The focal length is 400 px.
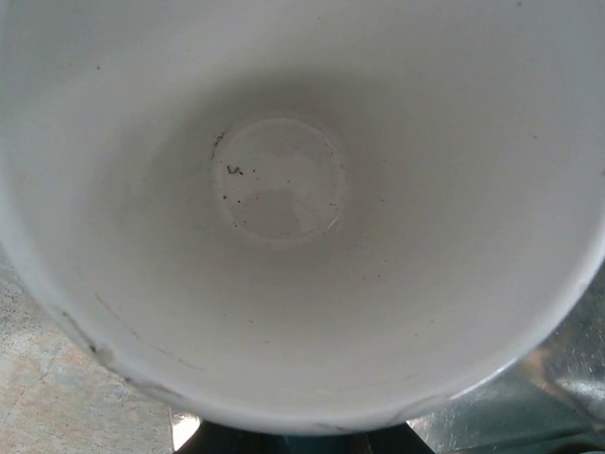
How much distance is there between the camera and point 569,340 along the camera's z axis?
172 mm

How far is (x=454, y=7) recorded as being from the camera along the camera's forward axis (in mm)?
76

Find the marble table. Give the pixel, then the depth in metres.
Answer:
[35, 385], 0.138 metres

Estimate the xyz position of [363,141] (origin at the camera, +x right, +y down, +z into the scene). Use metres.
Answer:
(0.019, -0.027, 0.124)

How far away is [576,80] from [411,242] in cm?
4.3

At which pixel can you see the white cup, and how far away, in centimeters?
(276, 186), 14.6 centimeters

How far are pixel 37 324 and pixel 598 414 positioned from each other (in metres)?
0.233

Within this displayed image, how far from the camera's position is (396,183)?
111mm

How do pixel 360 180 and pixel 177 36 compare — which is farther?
pixel 360 180

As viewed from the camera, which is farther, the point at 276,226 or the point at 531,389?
the point at 531,389

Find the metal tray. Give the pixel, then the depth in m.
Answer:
[570,356], 0.172 m

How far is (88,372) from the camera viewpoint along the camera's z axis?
141 mm

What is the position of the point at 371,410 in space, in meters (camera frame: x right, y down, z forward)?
(0.009, 0.023, 0.050)

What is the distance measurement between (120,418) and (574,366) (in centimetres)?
18.8

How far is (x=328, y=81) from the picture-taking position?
4.45 inches

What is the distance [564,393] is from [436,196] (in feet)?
0.461

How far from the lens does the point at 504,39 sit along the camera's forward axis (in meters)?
0.072

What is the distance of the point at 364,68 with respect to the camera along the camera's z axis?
0.102 meters

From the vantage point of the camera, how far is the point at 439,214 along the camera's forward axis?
8.7 centimetres

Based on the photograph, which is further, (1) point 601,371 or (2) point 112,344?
(1) point 601,371
